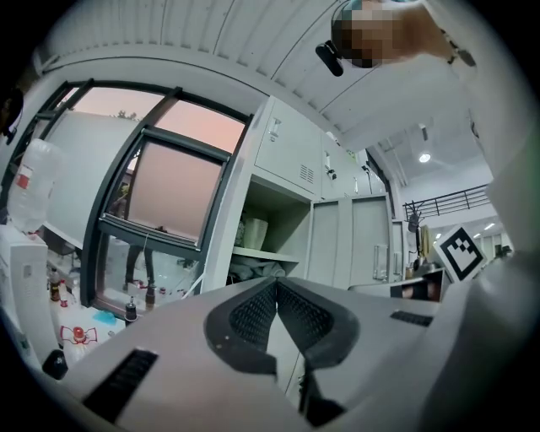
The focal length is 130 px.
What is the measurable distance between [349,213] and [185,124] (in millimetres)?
1542

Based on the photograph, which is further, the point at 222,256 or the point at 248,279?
the point at 248,279

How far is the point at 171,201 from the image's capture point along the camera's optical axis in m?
0.868

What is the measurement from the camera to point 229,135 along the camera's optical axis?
3.861 ft

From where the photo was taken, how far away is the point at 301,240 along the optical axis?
1.594ft

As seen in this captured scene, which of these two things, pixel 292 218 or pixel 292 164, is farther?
pixel 292 218

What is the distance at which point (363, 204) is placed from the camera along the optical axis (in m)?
0.347

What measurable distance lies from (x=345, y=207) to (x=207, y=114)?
1608mm

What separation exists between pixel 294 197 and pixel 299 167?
121 mm

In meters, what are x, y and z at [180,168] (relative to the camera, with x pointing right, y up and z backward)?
(-0.763, 0.400, -0.906)

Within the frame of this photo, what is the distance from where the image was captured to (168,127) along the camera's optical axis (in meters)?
0.874

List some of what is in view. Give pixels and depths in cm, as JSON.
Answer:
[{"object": "cup", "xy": [254, 233], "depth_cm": 41.4}]

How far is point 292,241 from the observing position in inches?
20.83

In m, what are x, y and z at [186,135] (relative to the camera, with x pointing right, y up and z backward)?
(-0.801, 0.760, -0.958)

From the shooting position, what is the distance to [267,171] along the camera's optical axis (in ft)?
1.268

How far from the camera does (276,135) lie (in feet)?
1.422

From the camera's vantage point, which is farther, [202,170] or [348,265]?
[202,170]

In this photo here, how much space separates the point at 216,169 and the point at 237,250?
0.959 meters
